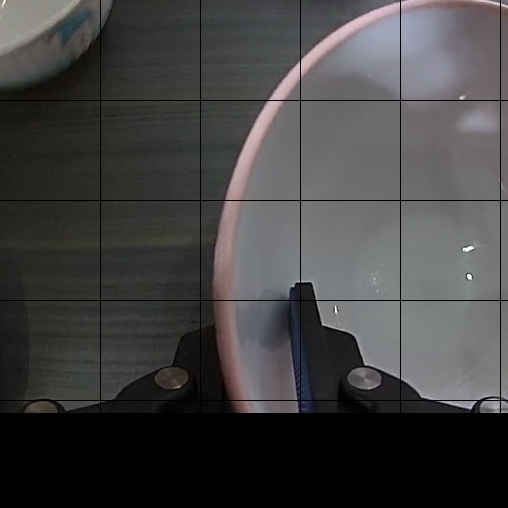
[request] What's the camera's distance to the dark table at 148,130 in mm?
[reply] approximately 204 millimeters
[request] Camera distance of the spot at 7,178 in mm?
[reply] approximately 191 millimeters
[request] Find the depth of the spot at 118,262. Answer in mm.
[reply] approximately 187 millimeters
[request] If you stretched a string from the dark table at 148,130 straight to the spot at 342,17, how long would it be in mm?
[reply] approximately 130 millimeters
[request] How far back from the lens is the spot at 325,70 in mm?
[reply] approximately 94 millimeters
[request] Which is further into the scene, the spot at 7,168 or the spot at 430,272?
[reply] the spot at 7,168
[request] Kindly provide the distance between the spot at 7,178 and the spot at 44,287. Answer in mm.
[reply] approximately 59 millimeters
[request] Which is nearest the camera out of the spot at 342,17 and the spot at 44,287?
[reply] the spot at 44,287
